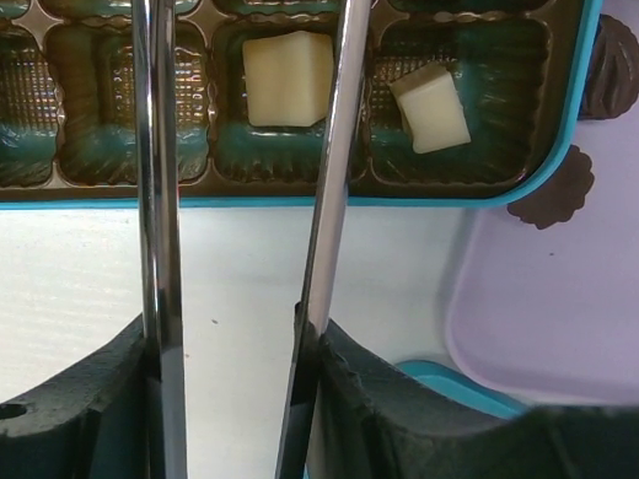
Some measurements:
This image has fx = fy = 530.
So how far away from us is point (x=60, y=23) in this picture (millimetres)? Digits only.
126
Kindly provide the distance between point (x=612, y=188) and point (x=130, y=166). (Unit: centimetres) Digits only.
17.0
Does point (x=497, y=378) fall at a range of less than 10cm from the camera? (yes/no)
No
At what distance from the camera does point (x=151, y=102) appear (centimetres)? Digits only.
9.0
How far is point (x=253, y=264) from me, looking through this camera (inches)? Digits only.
8.1
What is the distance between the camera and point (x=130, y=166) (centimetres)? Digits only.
15.2
